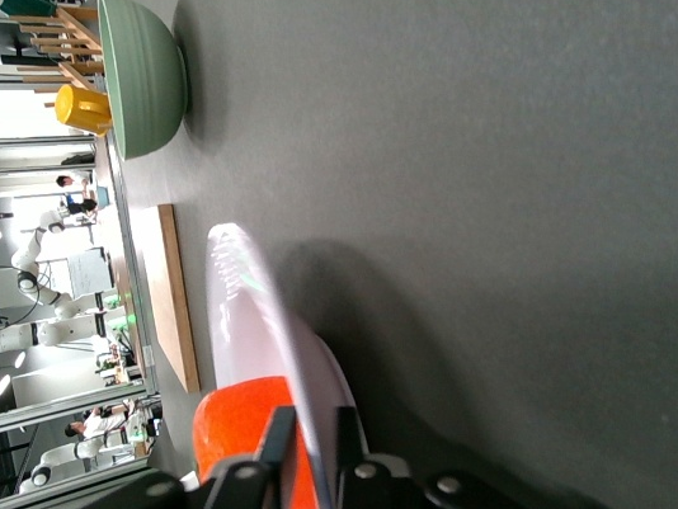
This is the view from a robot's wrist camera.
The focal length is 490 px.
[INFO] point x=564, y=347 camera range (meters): 0.109
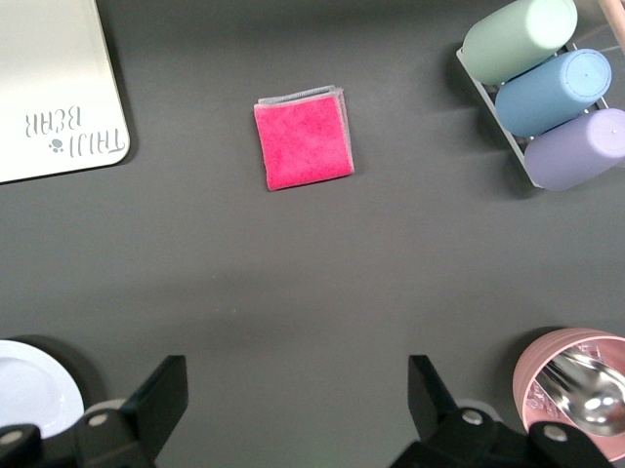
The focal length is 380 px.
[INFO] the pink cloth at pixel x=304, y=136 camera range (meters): 0.503
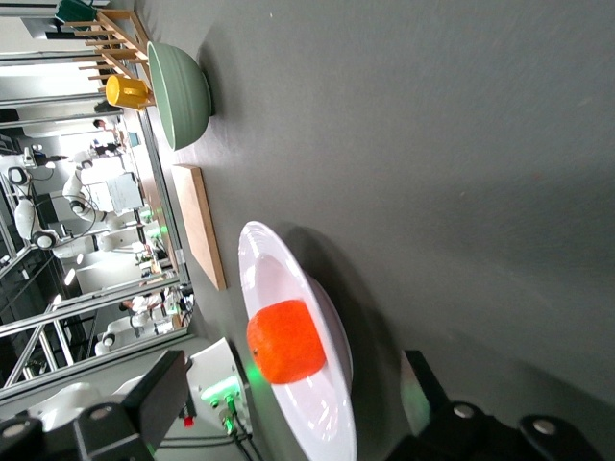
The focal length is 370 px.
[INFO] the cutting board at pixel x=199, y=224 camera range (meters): 0.724
